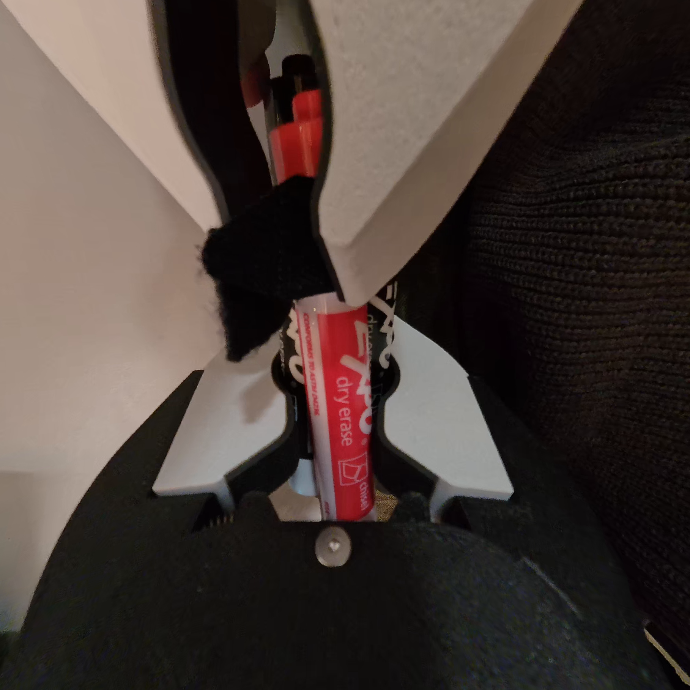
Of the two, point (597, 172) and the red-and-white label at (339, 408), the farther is point (597, 172).
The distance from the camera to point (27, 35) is 8.7 centimeters.
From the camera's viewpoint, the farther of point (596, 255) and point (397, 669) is point (596, 255).
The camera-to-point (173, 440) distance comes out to 7.2 centimeters.
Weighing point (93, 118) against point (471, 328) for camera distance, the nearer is point (93, 118).
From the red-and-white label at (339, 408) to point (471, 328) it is 14.2 centimeters.
